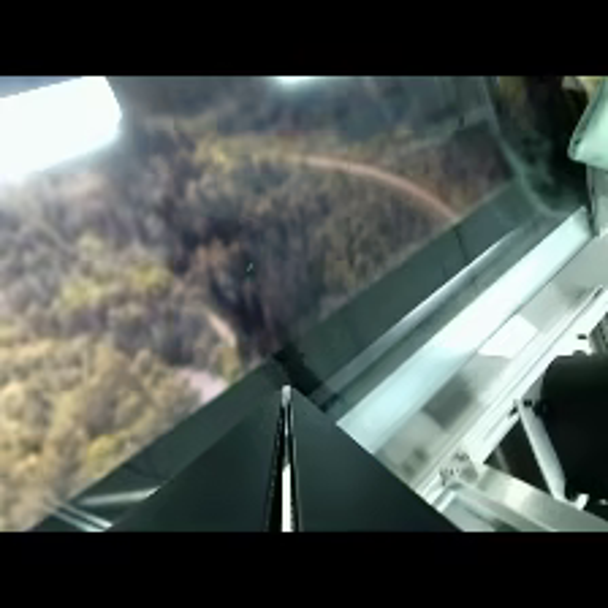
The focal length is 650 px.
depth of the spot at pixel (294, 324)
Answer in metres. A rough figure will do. The spot at pixel (294, 324) has a depth from the camera of 0.44 metres.
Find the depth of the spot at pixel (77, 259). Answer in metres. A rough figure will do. The scene depth at the spot at pixel (77, 259) is 0.34 metres.
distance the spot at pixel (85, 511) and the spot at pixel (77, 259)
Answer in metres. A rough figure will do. A string stretched from the spot at pixel (85, 511) to the spot at pixel (77, 259) would measure 0.13 metres.
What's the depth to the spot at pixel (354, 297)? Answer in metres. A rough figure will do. The spot at pixel (354, 297) has a depth from the camera of 0.48 metres.
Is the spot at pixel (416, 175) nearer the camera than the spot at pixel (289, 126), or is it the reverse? Of the spot at pixel (416, 175) and the spot at pixel (289, 126), the one in front from the camera's view is the spot at pixel (289, 126).
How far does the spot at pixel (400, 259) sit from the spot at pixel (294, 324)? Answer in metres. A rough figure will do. distance from the spot at pixel (294, 324) to the spot at pixel (400, 259) is roughly 0.12 metres
